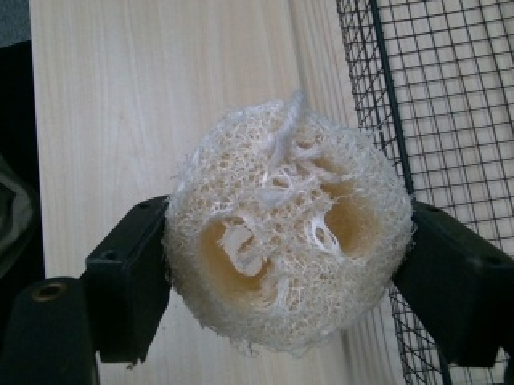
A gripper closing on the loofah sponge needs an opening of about 2.0 inches.
